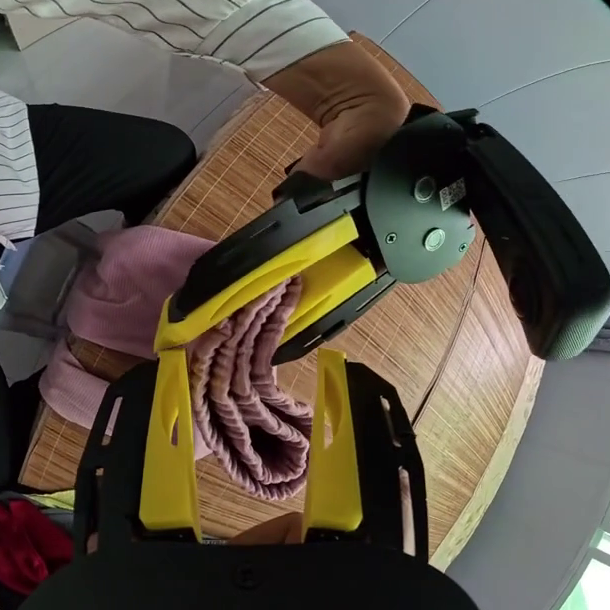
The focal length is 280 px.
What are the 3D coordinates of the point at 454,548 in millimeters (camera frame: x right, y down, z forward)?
(993, 1359, 1149)

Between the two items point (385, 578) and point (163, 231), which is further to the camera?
point (163, 231)

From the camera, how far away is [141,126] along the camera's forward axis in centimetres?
51.8

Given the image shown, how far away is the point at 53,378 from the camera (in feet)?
1.36

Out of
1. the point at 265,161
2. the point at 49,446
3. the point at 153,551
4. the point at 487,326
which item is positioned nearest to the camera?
the point at 153,551

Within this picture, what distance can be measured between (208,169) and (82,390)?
1.902 feet

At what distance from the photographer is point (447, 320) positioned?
0.96 meters

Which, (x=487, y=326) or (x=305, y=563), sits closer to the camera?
(x=305, y=563)

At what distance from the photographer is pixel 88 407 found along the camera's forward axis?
0.44 meters

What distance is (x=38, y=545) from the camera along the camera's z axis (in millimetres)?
262

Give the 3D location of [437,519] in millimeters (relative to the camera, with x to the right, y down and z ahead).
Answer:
(708, 986, 1041)

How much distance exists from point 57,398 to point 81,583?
2.030ft

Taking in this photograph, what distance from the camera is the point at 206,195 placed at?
0.62 meters

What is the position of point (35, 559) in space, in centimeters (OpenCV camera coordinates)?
(-56.0, 51.1, 23.0)

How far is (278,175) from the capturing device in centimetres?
70.6

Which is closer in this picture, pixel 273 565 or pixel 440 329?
pixel 273 565

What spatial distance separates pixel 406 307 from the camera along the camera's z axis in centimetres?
85.8

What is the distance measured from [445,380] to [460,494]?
744 mm

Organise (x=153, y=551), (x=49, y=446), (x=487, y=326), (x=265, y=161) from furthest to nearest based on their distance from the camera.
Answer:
1. (x=487, y=326)
2. (x=265, y=161)
3. (x=49, y=446)
4. (x=153, y=551)

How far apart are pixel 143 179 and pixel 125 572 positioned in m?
0.73

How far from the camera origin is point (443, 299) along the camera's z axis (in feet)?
3.12

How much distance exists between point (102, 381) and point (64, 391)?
9.0 centimetres

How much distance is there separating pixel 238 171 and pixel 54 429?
2.450ft
